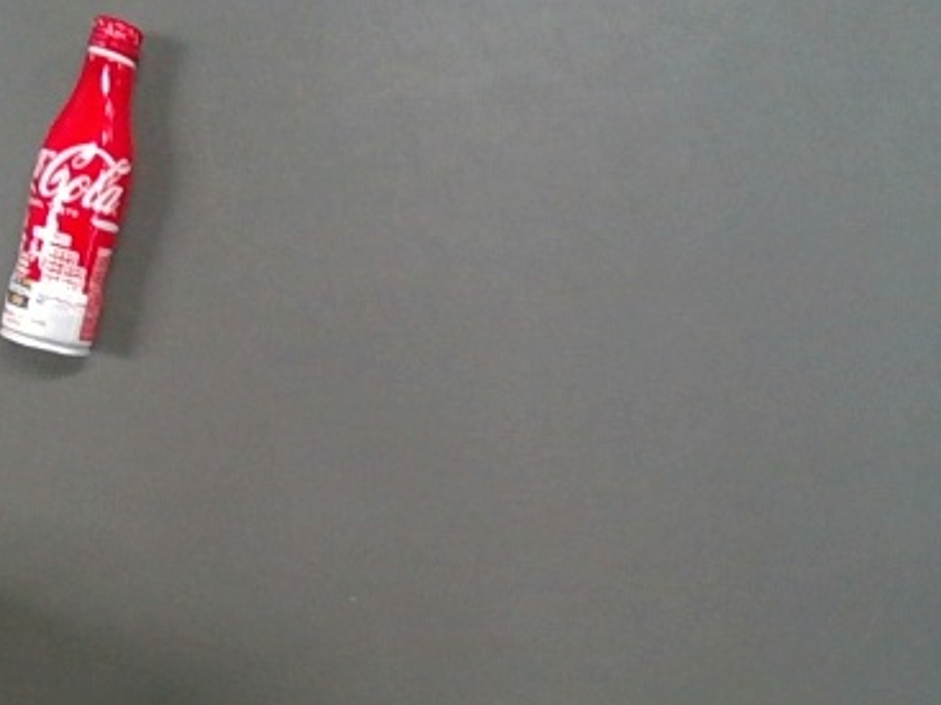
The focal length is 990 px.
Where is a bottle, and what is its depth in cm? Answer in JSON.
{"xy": [83, 173], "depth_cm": 54.5}
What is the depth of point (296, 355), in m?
0.61
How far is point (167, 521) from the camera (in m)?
0.63
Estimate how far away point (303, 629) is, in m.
0.64
